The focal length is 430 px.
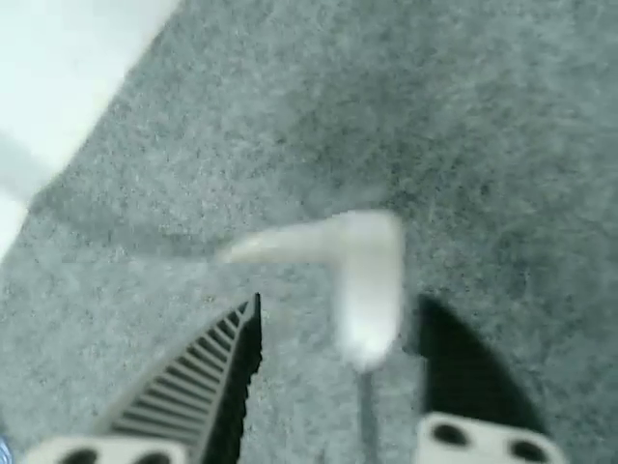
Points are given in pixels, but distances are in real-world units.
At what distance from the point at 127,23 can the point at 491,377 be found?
0.27m

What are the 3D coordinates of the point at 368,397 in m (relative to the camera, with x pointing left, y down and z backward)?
(-0.030, 0.080, -0.210)

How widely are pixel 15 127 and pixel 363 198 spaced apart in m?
0.25

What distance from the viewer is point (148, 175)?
26.4 centimetres

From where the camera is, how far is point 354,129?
0.714ft

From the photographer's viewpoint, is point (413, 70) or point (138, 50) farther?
point (138, 50)

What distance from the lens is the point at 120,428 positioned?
7.8 centimetres

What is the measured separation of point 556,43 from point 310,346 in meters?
0.18

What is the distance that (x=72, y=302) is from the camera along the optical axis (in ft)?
0.93

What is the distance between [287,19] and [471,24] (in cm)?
9.4

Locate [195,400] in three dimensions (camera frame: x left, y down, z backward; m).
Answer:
(0.022, 0.033, -0.087)

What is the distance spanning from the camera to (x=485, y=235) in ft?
0.64

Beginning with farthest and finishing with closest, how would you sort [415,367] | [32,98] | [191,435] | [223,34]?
[32,98] > [223,34] > [415,367] > [191,435]

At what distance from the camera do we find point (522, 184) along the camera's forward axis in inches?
7.45

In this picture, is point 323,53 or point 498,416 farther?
point 323,53

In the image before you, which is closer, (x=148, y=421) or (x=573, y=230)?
(x=148, y=421)

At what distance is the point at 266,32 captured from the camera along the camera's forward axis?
237 mm

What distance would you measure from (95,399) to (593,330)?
27.4 centimetres

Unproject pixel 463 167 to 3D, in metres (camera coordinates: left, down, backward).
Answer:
(-0.071, -0.029, -0.198)

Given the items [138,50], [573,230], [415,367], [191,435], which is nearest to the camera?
[191,435]

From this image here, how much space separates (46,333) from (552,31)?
0.33 metres

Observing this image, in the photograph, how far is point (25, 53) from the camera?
28.9 cm

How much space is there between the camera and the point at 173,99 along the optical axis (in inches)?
10.19
